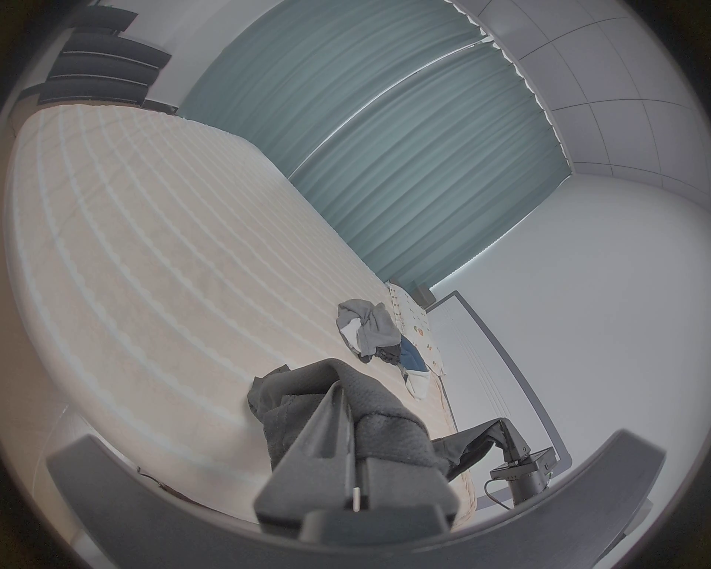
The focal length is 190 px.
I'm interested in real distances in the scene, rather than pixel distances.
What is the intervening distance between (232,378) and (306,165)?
1.69 meters

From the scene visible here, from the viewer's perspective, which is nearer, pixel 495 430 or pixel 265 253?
pixel 495 430

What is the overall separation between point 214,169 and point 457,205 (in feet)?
5.88

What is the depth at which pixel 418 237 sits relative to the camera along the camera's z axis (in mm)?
1715

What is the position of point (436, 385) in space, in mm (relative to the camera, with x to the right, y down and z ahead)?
(487, 601, 1011)

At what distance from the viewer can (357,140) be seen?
1359mm

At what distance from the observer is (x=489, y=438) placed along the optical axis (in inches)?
7.31

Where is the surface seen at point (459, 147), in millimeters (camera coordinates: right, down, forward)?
(898, -1187, 1314)

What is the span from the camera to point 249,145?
103.8 cm

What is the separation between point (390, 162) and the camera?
1.43 metres

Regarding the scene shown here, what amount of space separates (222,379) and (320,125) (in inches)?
71.45

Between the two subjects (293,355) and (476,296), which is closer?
(293,355)

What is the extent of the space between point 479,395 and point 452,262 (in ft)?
4.33

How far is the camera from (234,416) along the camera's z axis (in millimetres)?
223

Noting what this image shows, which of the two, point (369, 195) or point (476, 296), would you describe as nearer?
point (476, 296)

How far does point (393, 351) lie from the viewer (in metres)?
0.70

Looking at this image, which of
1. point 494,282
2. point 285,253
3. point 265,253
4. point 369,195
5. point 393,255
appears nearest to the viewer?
point 265,253

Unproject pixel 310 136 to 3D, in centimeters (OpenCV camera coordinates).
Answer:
(-37.8, -124.7, 134.4)

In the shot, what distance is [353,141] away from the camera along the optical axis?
1.36m

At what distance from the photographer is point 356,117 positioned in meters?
1.26

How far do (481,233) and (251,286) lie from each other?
6.576ft

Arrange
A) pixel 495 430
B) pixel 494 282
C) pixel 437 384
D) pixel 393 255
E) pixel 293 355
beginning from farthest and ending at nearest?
pixel 393 255 → pixel 494 282 → pixel 437 384 → pixel 293 355 → pixel 495 430

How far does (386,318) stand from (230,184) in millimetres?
756
